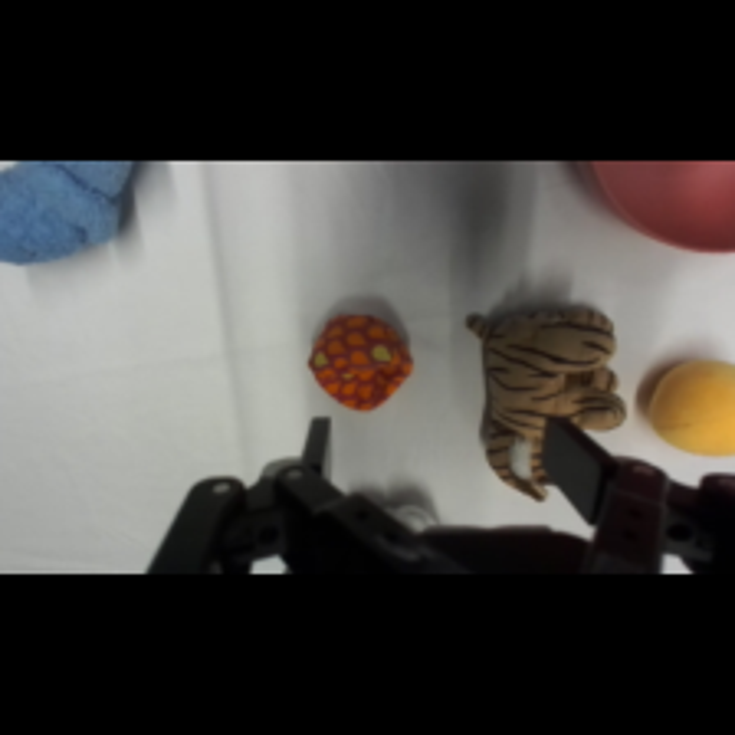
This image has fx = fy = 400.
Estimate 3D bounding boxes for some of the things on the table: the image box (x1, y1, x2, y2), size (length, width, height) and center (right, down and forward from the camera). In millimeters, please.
1. tiger plush toy: [466, 308, 627, 502]; [122, 96, 75]; [129, 21, 275] mm
2. orange patterned ball: [308, 315, 413, 410]; [68, 61, 48]; [-2, -8, 290] mm

